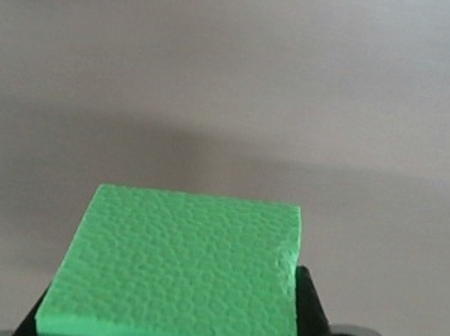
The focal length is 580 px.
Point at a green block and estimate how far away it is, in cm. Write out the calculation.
Pixel: (168, 311)
Edges: (38, 312), (295, 312)
Apparent size = 295 − 38 = 257 px
Physical size ≈ 5.5 cm
Distance from the camera = focal length × physical size / apparent size = 580 × 5.5 / 257 = 12.4 cm
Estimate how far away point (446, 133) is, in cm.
23.3
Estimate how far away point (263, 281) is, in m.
0.133
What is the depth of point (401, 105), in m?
0.231
